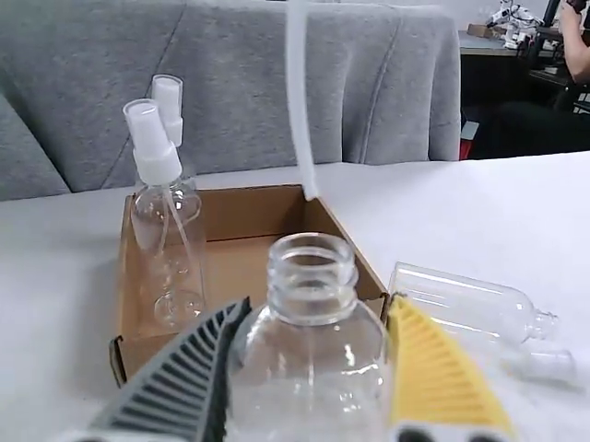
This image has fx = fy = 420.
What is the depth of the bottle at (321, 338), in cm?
13.4
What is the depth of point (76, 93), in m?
0.38
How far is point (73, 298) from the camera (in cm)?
29.2
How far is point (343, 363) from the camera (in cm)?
12.4
